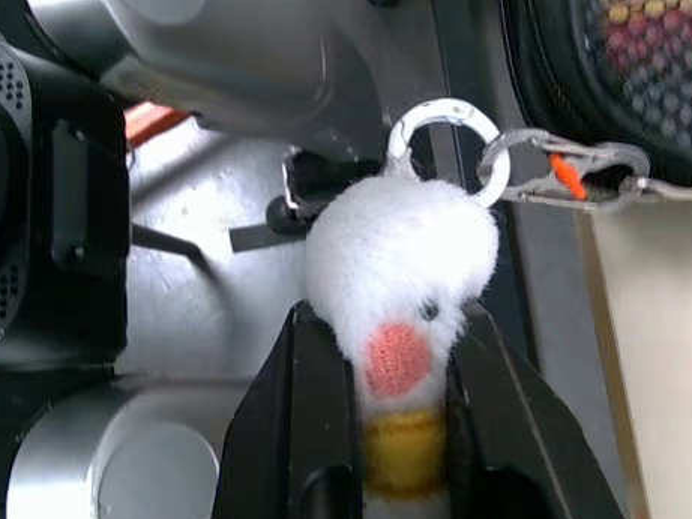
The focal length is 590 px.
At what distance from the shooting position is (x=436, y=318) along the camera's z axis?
0.076 m

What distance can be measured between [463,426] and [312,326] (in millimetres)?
23

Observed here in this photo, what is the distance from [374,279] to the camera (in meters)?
0.077

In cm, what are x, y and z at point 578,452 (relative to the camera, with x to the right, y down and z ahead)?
(2.6, 2.1, 6.7)

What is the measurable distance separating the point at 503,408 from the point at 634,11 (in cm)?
13.9

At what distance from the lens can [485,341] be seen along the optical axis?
0.077m

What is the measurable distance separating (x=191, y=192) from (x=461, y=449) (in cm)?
114.2

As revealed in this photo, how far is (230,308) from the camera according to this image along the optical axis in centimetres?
112.8

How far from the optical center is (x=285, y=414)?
69 mm

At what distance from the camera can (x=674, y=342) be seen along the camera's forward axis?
16.1 centimetres

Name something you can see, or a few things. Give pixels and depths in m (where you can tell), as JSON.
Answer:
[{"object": "clip", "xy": [569, 174]}, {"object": "metal ring", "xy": [446, 140]}, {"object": "small white plush charm", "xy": [400, 266], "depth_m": 0.077}]

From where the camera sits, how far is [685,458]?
0.158 metres

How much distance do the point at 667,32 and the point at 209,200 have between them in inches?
41.41

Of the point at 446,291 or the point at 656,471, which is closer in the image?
the point at 446,291

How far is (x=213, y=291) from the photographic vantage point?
1.132 m

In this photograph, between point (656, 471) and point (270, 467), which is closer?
point (270, 467)

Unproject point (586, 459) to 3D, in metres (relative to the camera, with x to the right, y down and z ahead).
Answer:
(0.027, 0.022, 0.067)

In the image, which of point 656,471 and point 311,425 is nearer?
point 311,425
